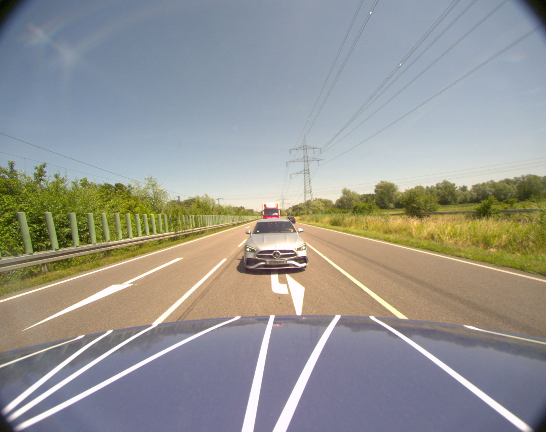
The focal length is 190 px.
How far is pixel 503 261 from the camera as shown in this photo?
550 cm

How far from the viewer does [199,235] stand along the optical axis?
17665 millimetres

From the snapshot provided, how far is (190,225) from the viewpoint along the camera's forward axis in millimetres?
15899

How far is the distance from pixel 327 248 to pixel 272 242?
4724mm

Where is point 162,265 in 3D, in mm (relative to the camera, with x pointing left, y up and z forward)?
(4134, -1824, 7194)

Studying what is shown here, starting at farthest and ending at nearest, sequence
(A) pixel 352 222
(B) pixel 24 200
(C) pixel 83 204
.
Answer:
1. (A) pixel 352 222
2. (C) pixel 83 204
3. (B) pixel 24 200

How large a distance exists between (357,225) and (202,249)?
1470cm

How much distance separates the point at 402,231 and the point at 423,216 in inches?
506

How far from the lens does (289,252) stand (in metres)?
5.07

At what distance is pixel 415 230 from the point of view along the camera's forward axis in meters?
11.5

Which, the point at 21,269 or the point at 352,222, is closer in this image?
the point at 21,269

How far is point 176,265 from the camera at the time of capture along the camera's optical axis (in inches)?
282

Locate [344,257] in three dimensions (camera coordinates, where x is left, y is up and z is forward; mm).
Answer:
(-2721, -1582, 7371)

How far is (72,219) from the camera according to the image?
840 cm

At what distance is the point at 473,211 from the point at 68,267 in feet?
84.4

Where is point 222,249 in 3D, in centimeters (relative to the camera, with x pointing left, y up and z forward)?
(273, -176, 1035)

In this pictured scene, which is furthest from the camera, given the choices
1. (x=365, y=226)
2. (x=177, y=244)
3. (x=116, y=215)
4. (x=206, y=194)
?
(x=206, y=194)

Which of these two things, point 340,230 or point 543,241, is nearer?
point 543,241

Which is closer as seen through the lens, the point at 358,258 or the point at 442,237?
the point at 358,258

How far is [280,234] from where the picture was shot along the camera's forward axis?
7421 mm

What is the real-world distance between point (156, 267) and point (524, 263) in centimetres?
1156

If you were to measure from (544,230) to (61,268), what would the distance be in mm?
16143

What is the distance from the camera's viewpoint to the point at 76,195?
9.19 meters
